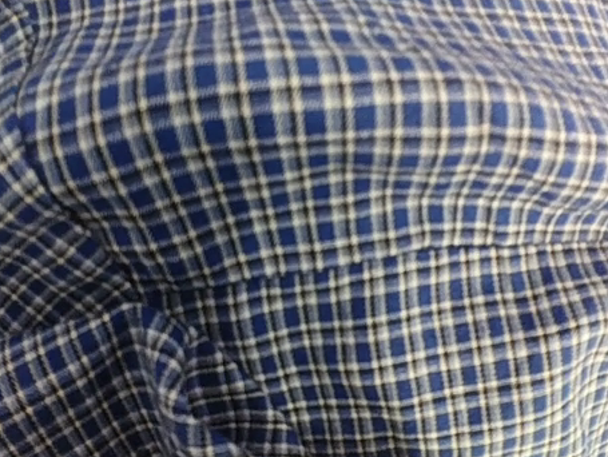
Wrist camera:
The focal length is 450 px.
> Is it the case that point <573, 226> lies farther from the camera than point <181, 56>? Return JSON.
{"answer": true}
> At what distance from the camera does point <573, 385> appear in m? A rough figure will do. Return JSON.
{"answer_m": 0.09}
> Along the viewing direction, how far away is point <529, 106> in m? A rough figure will do. Return JSON.
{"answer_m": 0.08}
> What's the 3D distance point <573, 226> to point <368, 285> in m? A rough figure will do. Return JSON.
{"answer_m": 0.05}
